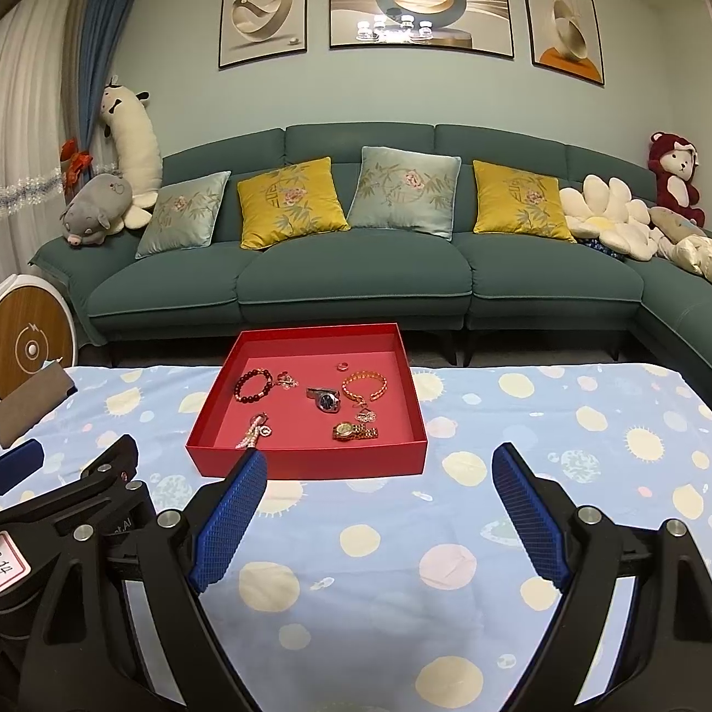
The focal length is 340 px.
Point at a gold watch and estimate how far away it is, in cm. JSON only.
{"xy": [344, 431], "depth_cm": 36.2}
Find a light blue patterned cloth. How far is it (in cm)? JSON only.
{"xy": [396, 594], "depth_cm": 21.8}
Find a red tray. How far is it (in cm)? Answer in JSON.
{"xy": [302, 448], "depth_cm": 29.3}
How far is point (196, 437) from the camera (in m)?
0.313
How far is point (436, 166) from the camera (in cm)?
119.4
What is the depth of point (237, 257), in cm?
105.5
